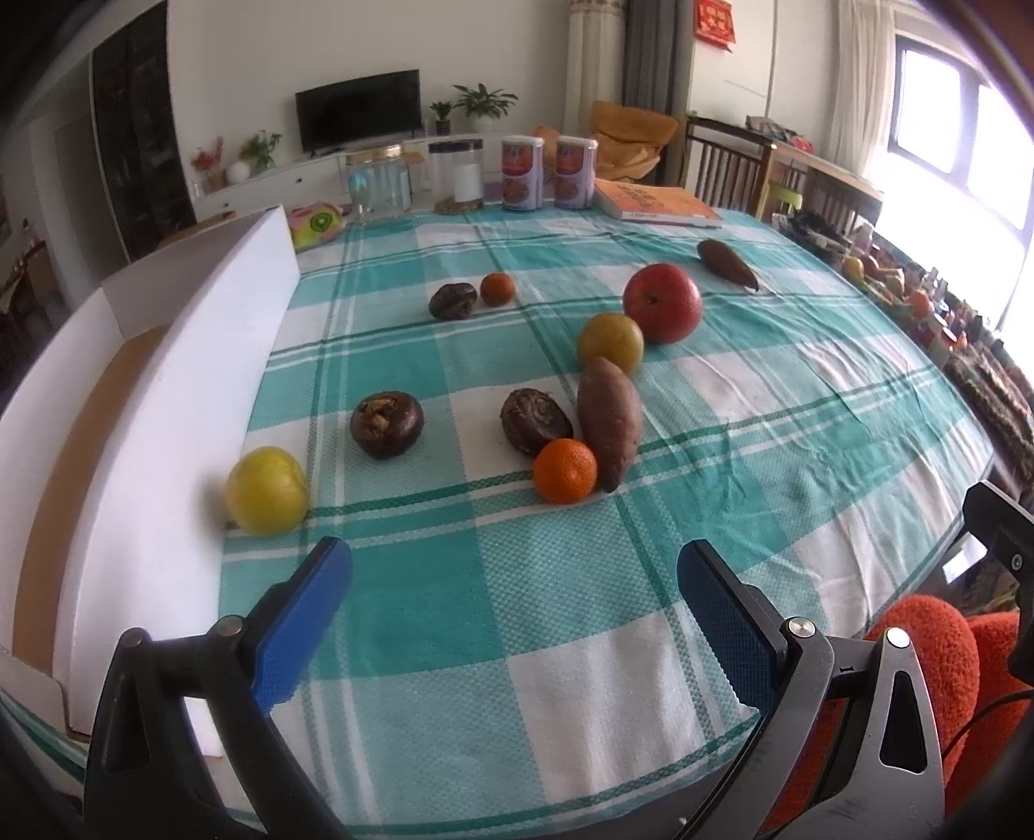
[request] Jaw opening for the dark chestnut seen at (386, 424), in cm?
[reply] 4.3
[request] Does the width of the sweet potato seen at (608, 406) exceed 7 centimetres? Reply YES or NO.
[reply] NO
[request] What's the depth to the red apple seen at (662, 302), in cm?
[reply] 28.1
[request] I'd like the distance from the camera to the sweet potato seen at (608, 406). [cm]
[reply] 22.0
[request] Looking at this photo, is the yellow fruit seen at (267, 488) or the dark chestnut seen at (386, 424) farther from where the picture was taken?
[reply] dark chestnut
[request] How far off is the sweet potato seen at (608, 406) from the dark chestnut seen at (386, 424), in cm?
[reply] 12.6
